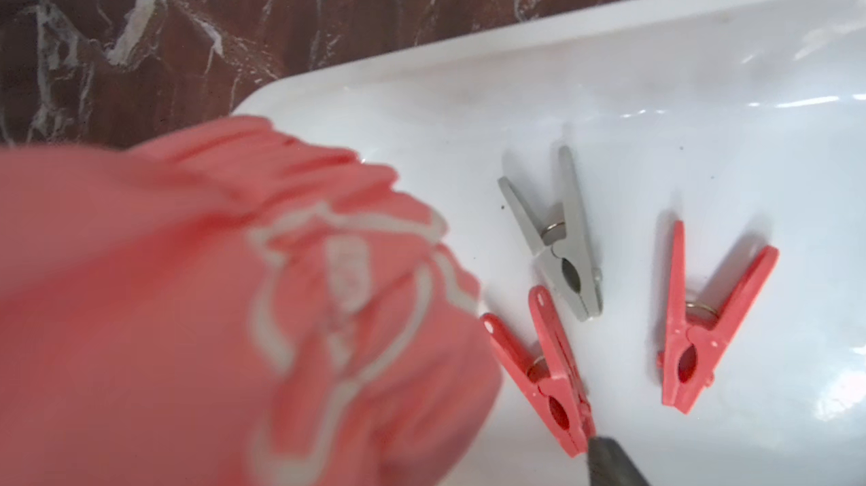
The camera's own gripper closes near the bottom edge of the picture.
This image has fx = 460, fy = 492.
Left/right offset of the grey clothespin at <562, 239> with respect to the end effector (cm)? 3.2 centimetres right
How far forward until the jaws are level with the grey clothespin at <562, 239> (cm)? 7.7 centimetres
